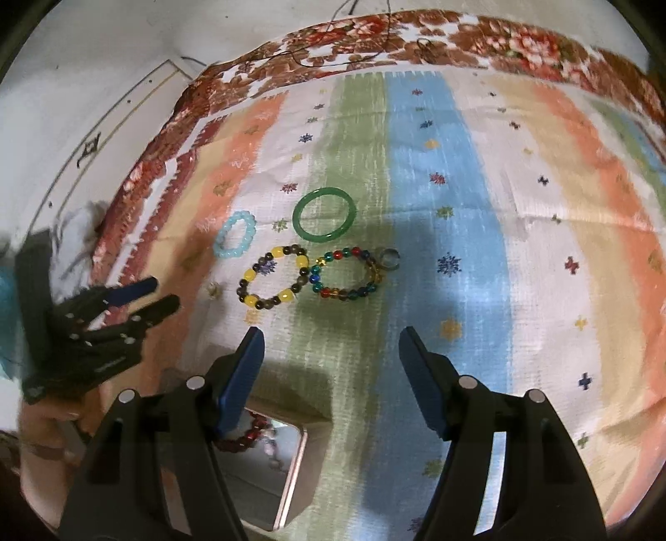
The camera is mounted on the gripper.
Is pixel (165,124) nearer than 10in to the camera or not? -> no
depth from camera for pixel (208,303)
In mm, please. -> Somewhere near 280mm.
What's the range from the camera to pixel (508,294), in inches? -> About 7.5in from the camera.
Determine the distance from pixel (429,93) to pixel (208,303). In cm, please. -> Just about 48.2cm.
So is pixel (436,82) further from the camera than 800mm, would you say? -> no
